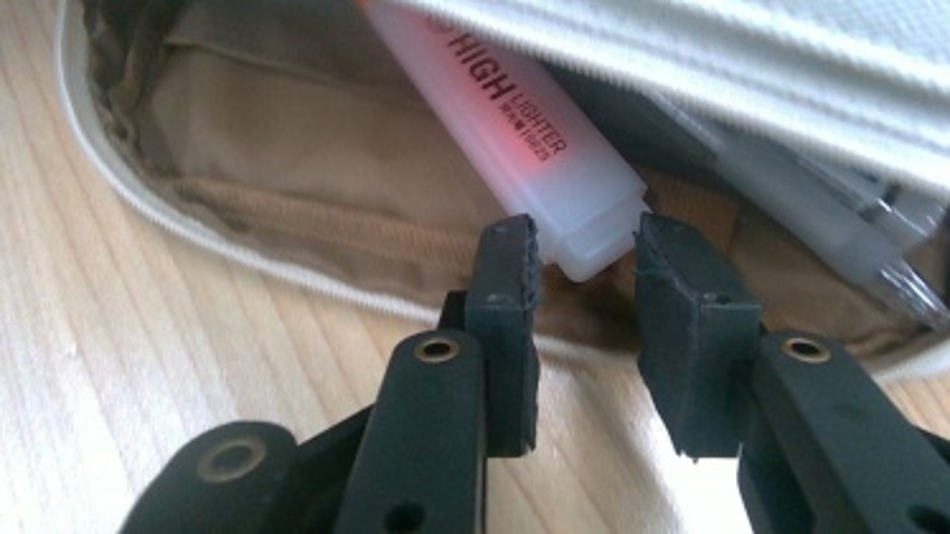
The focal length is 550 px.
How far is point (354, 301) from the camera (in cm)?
11.9
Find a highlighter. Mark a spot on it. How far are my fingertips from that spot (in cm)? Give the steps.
Where the fingertips would meet: at (581, 260), depth ~ 11.2 cm
Highlighter: at (555, 171), depth ~ 9.8 cm
Ahead = object depth - fingertip depth = 9.8 - 11.2 = -1.4 cm
Right of the fingertips ~ -0.6 cm
Down from the fingertips ~ -1.7 cm
Total distance = sqrt(ahead**2 + right**2 + down**2) = sqrt((-1.4)**2 + (-0.6)**2 + (-1.7)**2) = 2.3 cm
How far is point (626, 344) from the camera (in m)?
0.12
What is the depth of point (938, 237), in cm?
12.0
